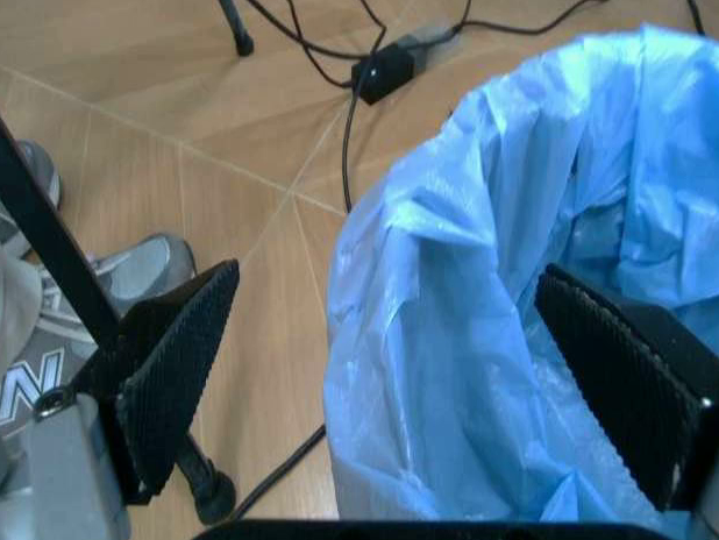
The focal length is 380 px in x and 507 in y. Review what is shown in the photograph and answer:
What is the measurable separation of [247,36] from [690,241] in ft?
2.224

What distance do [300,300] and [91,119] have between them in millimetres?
459

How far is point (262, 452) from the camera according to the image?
1.168ft

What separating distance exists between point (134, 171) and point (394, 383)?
1.850ft

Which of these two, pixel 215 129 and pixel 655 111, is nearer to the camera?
pixel 655 111

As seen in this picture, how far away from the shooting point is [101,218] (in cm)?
50.0

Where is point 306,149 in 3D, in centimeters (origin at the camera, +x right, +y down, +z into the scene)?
(-7.7, -13.2, 55.1)

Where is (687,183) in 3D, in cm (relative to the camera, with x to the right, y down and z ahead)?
(15.2, -3.0, 17.4)

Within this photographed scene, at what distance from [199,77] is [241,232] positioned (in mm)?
302

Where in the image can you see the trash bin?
(536,279)

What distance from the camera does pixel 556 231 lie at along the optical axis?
0.581 ft

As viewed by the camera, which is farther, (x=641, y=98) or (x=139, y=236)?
(x=139, y=236)

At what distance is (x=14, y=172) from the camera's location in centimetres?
16.0

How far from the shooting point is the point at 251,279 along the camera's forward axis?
444 mm

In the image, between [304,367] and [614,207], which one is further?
[304,367]

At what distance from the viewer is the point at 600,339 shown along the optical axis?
9.2 centimetres

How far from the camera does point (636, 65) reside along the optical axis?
0.546 feet

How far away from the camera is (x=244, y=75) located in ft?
2.130
